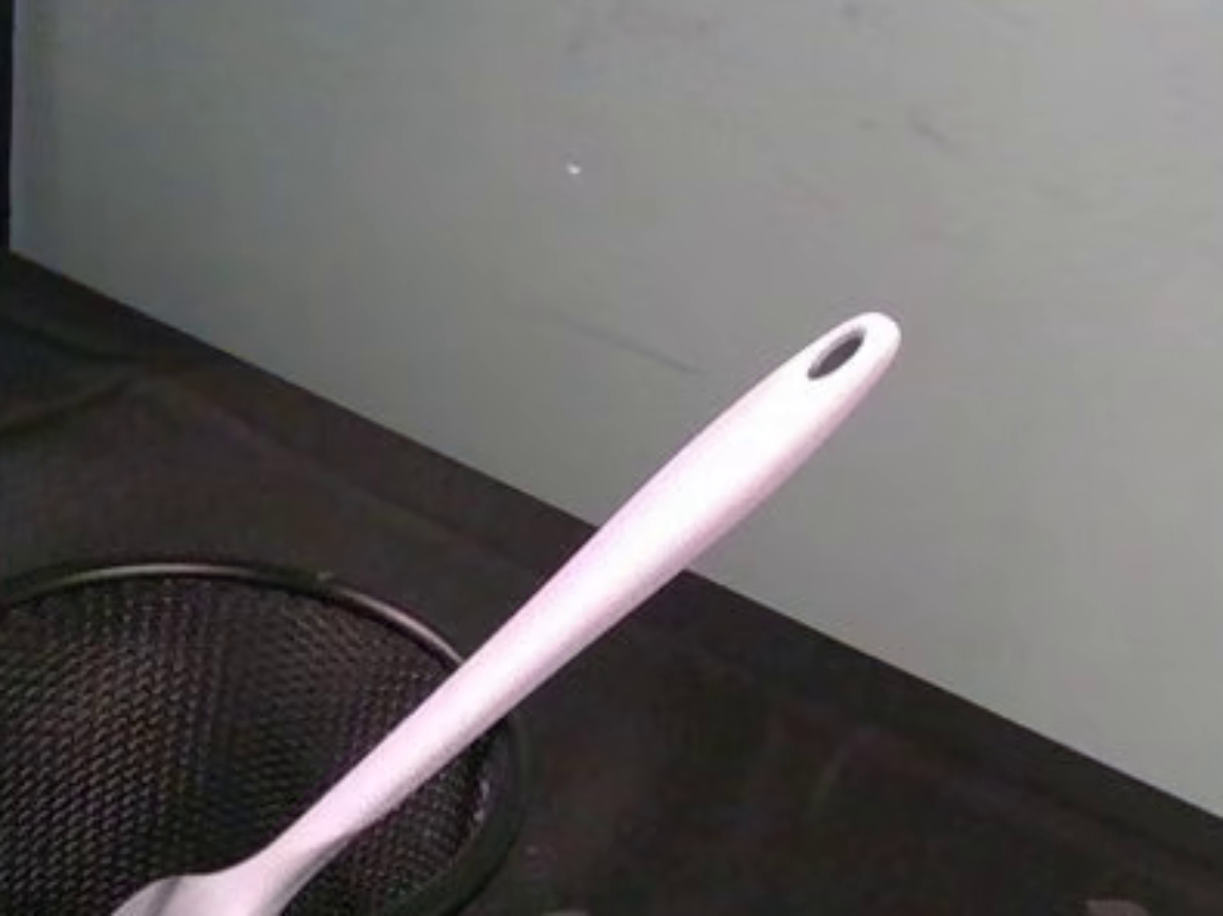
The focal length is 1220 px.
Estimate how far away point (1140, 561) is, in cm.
71.2
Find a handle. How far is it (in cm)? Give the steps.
Position in the image: (787, 416)
Edges: (282, 870), (892, 322)
Apparent size = √((892 − 282)² + (870 − 322)²) = 820 px
Actual size ≈ 13.6 cm
Depth = focal length × actual size ÷ apparent size = 1220 × 13.6 ÷ 820 = 20.2 cm
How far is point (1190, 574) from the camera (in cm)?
70.6
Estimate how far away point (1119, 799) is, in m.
0.406
